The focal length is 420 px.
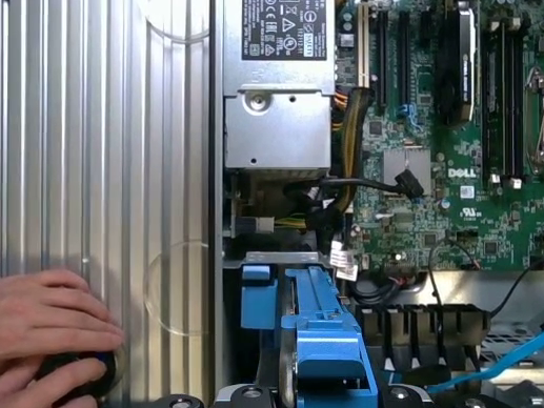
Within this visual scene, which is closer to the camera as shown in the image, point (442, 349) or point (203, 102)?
point (442, 349)

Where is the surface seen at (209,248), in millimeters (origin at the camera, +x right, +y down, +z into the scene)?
(-36, 26, 242)

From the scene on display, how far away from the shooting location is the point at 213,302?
0.790ft

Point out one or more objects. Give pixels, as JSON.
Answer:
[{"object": "disk", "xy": [326, 352]}]

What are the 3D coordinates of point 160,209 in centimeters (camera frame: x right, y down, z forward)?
(-11.2, 0.6, 42.1)

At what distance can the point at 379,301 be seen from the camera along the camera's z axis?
1.241 feet

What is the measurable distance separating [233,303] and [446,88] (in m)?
0.251

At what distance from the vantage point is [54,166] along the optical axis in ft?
1.392

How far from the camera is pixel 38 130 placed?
425 millimetres

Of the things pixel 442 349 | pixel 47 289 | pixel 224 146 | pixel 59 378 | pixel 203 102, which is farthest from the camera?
pixel 203 102

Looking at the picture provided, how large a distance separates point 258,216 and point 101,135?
20.0cm

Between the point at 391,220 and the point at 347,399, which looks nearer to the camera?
the point at 347,399

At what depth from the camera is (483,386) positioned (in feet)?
1.006

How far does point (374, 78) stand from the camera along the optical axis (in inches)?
15.17

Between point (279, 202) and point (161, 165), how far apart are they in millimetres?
128

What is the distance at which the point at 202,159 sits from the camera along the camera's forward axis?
42.0 centimetres

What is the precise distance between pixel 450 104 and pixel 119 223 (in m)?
0.331

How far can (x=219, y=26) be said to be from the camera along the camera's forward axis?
9.54 inches
